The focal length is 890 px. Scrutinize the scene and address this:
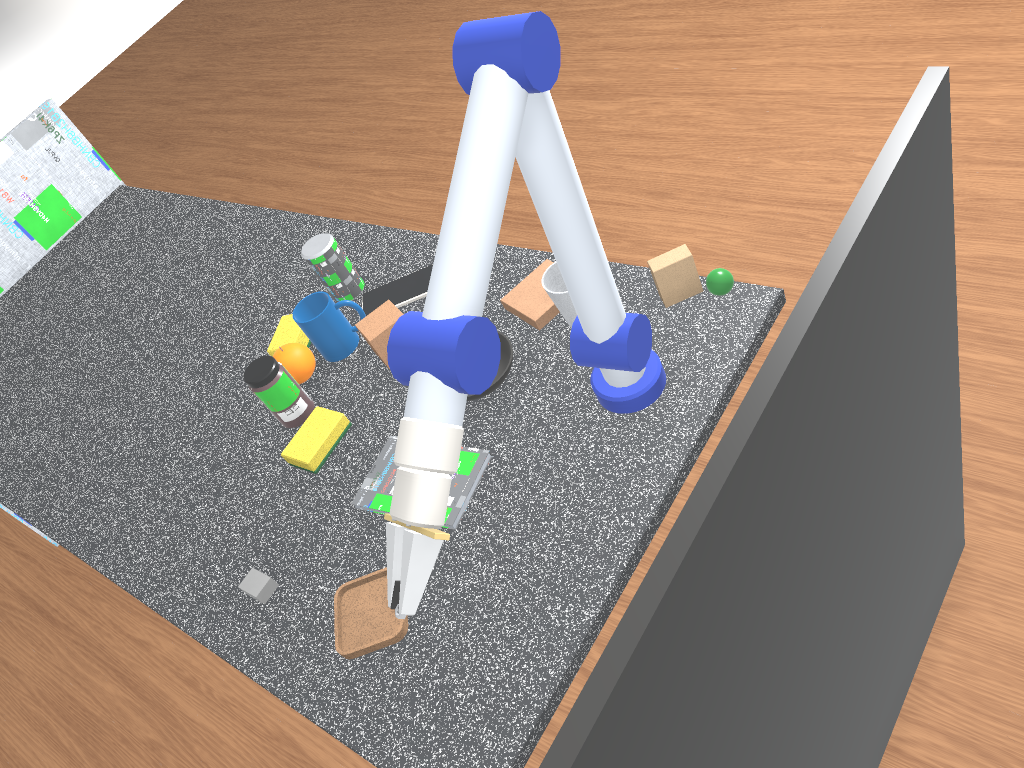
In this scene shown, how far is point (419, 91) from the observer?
3.44 metres

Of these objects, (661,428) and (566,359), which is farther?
(566,359)

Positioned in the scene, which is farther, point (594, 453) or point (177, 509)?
point (177, 509)

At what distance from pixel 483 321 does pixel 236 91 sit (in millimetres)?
3744

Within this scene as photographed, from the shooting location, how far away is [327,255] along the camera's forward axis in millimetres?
1564

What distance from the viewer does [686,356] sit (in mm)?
1249

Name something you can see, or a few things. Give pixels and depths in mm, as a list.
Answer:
- can [332,267]: 1580 mm
- box [675,275]: 1285 mm

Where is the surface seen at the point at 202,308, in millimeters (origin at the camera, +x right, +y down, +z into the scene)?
(-636, -155, 1825)

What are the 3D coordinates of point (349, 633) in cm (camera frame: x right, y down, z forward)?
(-21.2, 32.5, 115.8)

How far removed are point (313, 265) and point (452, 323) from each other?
0.80 meters

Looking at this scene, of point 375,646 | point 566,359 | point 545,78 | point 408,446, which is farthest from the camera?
point 566,359

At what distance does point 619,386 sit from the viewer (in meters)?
1.21

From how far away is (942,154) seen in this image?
3.063ft

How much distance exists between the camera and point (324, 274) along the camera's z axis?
158.7 centimetres

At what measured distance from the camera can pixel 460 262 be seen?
86.4 centimetres

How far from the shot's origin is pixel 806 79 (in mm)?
2561

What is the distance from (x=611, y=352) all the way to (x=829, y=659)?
17.54 inches

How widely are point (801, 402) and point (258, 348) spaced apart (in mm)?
1150
